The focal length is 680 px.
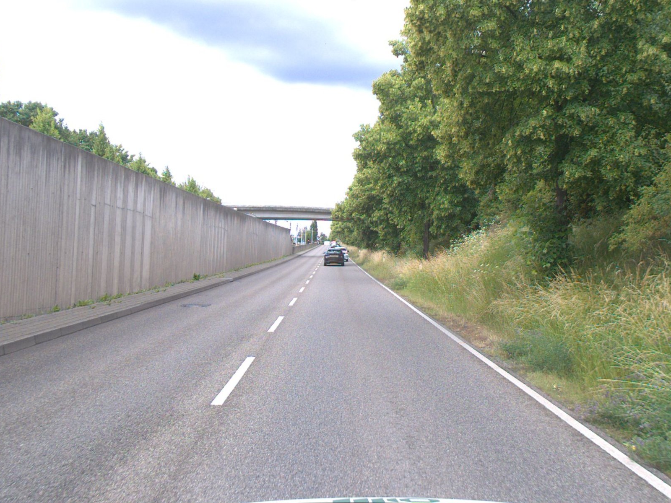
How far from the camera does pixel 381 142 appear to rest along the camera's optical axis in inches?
1258

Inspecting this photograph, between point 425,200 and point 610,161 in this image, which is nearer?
point 610,161

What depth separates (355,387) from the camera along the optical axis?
770 centimetres

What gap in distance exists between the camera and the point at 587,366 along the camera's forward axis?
797 centimetres

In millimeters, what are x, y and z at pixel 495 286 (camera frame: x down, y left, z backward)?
(735, -3480, -14633)

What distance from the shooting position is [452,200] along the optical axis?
31510 mm

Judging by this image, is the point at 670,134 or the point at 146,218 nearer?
the point at 670,134

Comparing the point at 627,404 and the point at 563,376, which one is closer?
the point at 627,404

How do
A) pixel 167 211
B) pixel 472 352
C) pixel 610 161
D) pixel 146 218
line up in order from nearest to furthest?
pixel 472 352, pixel 610 161, pixel 146 218, pixel 167 211

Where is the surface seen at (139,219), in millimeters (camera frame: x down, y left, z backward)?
(-877, 5640, -19664)

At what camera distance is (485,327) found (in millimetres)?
13432

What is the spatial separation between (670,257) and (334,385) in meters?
6.03

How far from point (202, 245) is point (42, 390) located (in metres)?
21.8

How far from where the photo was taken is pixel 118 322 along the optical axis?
46.4 feet

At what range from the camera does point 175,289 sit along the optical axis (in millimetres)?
22680

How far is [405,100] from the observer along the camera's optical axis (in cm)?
3329

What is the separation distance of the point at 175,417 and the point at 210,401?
57 centimetres

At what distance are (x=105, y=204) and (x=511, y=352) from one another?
10941 millimetres

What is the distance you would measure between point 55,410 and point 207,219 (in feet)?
79.3

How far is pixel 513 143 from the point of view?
12.2 meters

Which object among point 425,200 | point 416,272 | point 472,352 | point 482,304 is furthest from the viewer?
point 425,200

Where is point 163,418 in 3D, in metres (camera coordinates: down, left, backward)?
(1.45, 1.57, -6.23)

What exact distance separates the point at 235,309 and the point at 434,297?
658 cm
